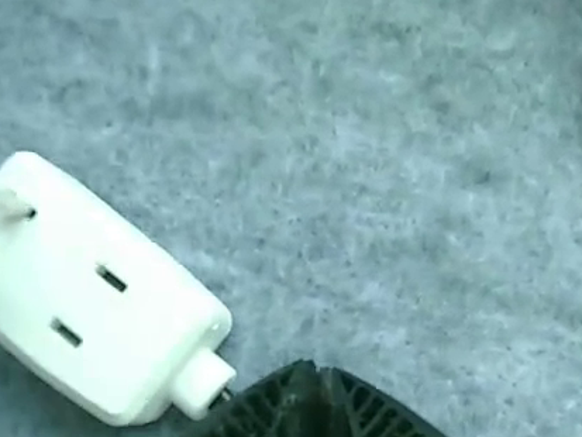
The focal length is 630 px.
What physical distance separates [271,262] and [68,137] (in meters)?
0.051

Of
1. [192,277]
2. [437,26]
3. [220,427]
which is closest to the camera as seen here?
[220,427]

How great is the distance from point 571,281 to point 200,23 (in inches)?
3.91

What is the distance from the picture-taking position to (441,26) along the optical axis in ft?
0.479

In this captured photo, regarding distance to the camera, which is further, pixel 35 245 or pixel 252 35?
pixel 252 35

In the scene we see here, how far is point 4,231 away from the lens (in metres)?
0.118

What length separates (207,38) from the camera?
0.148 metres

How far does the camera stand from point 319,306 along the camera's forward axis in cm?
13.1

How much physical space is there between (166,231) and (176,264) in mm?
17

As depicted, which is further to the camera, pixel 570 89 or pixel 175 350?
pixel 570 89

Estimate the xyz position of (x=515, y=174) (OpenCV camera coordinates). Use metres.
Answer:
(0.049, -0.010, 0.136)

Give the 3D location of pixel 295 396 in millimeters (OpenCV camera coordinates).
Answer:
(1, 30, 106)

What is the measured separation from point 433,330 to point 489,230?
0.082ft

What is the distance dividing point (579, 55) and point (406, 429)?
0.096m

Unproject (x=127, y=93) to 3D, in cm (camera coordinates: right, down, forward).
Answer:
(-3.5, -2.7, 14.6)

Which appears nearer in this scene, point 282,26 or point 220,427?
point 220,427

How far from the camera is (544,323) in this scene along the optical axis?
0.421 feet

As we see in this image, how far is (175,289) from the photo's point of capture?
11.6 cm

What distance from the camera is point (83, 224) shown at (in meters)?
0.119

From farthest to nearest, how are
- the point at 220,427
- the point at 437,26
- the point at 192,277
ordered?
1. the point at 437,26
2. the point at 192,277
3. the point at 220,427

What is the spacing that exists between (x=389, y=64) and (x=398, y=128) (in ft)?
0.051

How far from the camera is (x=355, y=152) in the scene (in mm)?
139

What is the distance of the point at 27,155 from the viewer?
124 mm
